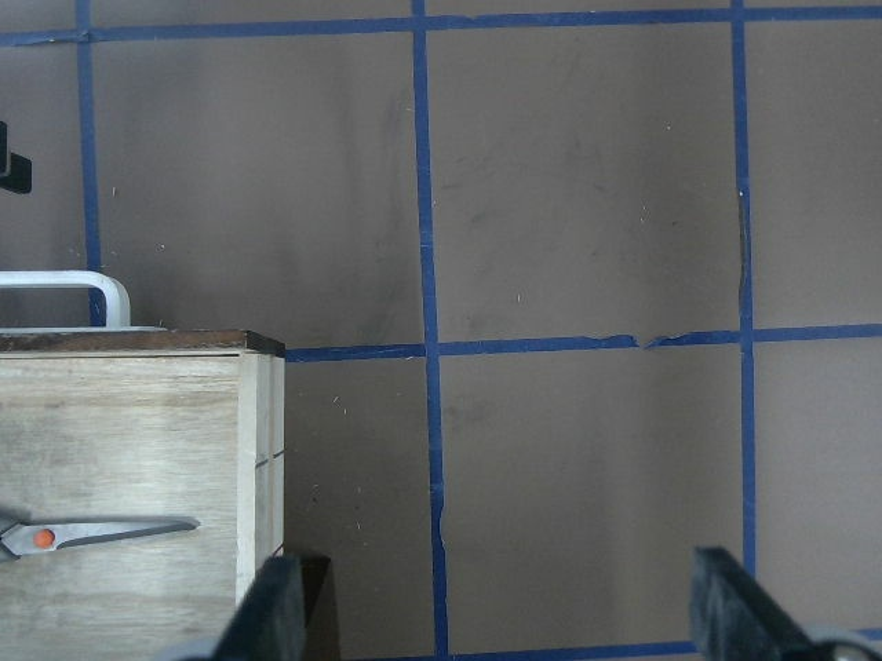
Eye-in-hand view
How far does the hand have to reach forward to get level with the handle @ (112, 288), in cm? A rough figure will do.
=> About 18 centimetres
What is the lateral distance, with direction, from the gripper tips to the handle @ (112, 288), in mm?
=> 187 millimetres left
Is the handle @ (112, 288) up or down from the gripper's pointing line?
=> Up
